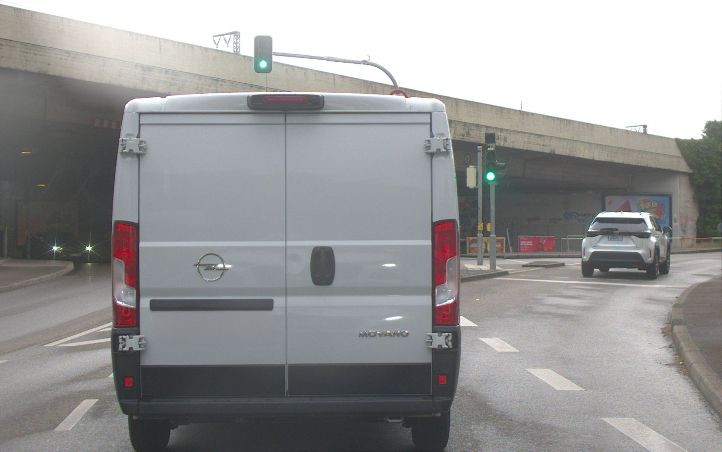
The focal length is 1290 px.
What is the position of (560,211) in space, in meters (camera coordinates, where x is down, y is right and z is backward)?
(-0.53, 11.30, -72.12)

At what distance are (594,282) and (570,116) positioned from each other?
112ft

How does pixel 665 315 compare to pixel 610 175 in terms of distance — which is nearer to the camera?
pixel 665 315

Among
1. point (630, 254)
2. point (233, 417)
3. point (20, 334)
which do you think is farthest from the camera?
point (630, 254)

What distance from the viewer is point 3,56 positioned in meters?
36.0

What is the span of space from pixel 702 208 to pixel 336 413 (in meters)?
68.5

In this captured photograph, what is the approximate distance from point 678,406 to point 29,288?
63.9 feet

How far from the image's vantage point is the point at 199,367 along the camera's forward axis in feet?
23.8

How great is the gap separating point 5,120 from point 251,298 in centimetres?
3622

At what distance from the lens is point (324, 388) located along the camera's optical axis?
23.9 feet

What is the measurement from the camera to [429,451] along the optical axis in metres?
7.77

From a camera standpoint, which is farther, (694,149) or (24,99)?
(694,149)

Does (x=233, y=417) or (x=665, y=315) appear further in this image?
(x=665, y=315)

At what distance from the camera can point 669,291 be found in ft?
83.0

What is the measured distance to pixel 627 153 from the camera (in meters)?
65.2

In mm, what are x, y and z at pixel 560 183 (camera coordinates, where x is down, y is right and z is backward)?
(-2072, 11018, -70249)

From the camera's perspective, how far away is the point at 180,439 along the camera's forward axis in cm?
720

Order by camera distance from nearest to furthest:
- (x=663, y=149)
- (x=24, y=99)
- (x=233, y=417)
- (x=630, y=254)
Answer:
(x=233, y=417)
(x=630, y=254)
(x=24, y=99)
(x=663, y=149)

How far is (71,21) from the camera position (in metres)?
37.9

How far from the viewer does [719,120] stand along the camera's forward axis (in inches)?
2935

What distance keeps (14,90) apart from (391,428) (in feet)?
112

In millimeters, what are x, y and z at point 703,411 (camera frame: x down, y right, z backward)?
(1494, 2728, -10186)

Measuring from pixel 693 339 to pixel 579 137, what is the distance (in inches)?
1871
